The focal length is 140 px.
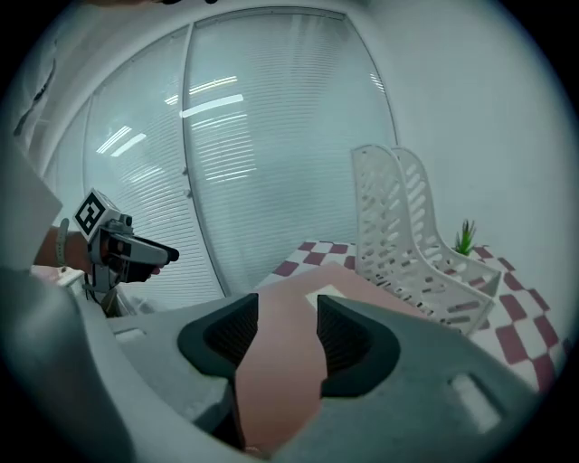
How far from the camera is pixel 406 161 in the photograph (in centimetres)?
15.2

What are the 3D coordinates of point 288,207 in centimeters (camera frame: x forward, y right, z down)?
(58.9, 0.0, -8.8)

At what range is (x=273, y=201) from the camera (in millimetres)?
576

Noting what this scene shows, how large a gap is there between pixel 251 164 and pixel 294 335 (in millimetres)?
573

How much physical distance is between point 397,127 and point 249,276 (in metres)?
1.107

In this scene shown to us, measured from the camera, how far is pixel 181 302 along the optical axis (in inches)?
25.87

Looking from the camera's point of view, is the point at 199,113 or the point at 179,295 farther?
the point at 179,295

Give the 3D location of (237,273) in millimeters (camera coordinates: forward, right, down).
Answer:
(642, -253, 229)

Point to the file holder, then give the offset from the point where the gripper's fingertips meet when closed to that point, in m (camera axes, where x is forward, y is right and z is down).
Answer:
(408, 226), offset (0.066, 0.194, -0.055)

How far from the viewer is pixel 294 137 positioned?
1.676 ft

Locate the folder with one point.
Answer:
[290,362]

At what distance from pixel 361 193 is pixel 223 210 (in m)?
0.530

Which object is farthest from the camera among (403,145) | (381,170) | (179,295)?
(179,295)

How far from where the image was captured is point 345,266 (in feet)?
1.238

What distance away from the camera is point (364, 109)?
484 mm

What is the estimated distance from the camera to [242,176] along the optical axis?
53.4 centimetres

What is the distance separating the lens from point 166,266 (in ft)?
1.925

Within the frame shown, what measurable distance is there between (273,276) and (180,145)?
0.668 m
